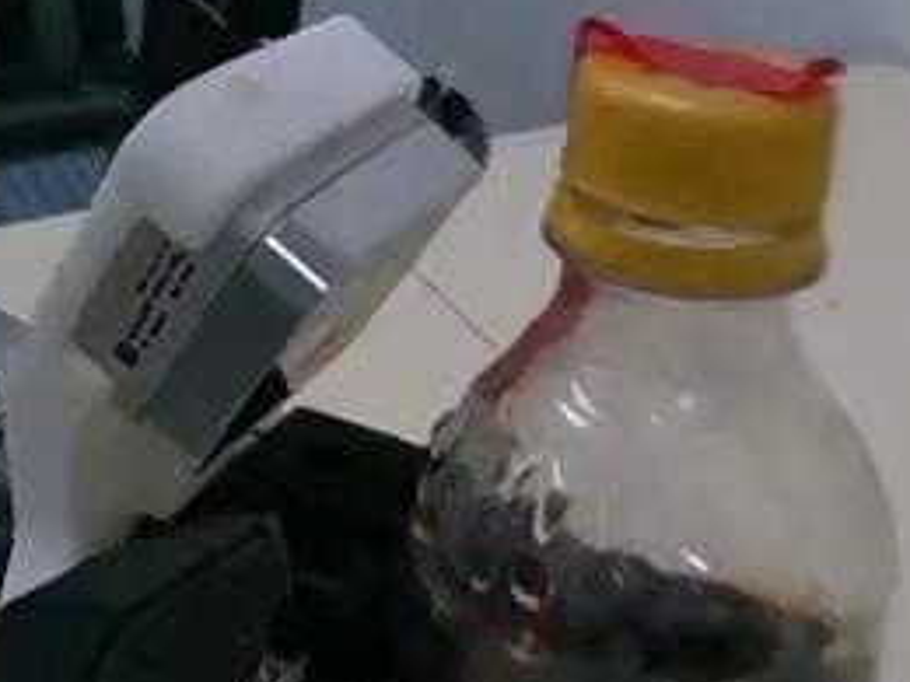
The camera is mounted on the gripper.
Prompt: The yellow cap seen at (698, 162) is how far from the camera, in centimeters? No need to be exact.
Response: 13 centimeters or so.

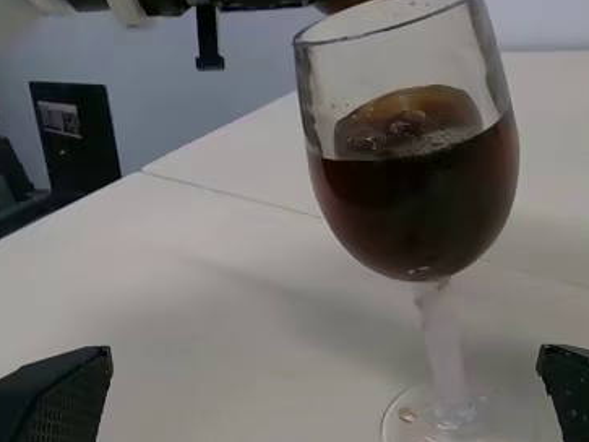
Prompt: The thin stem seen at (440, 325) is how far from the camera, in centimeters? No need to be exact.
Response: 24 centimeters or so.

